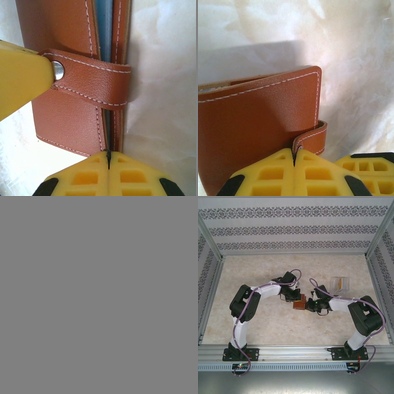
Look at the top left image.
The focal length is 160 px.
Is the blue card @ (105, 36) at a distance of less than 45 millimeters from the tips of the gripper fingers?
No
